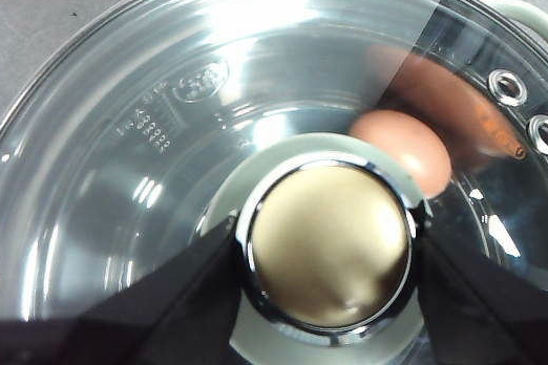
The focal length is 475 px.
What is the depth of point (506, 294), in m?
0.086
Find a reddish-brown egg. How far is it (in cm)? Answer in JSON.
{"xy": [404, 149], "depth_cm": 22.6}
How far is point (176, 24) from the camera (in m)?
0.194
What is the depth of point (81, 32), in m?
0.179
